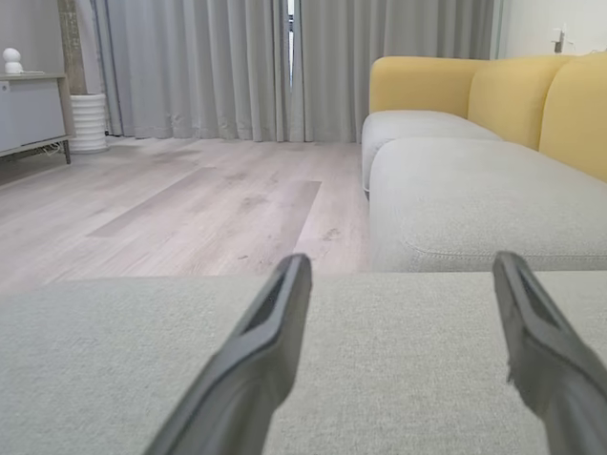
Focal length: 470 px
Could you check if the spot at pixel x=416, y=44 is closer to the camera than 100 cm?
No.

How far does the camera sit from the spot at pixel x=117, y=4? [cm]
That's 369.5 cm.

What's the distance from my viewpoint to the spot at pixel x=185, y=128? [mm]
The depth is 3928 mm.

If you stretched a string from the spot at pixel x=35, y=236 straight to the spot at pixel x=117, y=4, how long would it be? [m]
Estimated: 2.566 m.

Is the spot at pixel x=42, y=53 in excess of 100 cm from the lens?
Yes.

